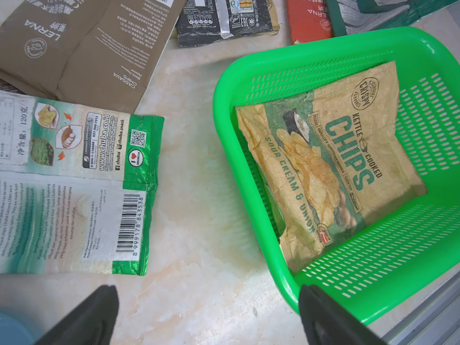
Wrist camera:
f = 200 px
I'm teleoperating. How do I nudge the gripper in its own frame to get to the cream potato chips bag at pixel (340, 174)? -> 19.7 cm to the right, then 3.6 cm down, then 18.9 cm forward
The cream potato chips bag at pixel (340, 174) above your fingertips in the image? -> Yes
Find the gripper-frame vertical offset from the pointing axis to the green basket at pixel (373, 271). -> 9.1 cm down
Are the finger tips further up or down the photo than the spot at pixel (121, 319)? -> Up
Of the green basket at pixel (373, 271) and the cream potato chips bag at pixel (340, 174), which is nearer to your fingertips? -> The green basket
